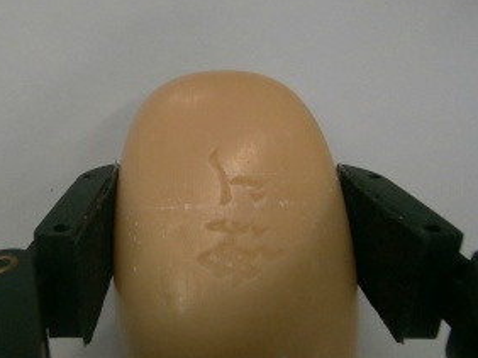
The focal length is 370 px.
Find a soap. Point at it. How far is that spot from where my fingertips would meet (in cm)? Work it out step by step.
Where the fingertips would meet: at (219, 194), depth ≈ 11.4 cm
Soap: at (236, 287), depth ≈ 7.1 cm
Forward = object depth − fingertip depth = 7.1 − 11.4 = -4.3 cm
Right of the fingertips ≈ 0.0 cm
Down from the fingertips ≈ 1.5 cm
Distance = √(forward² + right² + down²) = √((-4.3)² + 0.0² + 1.5²) = 4.6 cm
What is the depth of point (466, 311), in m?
0.06
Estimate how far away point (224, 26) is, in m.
0.15
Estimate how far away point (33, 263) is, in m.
0.07
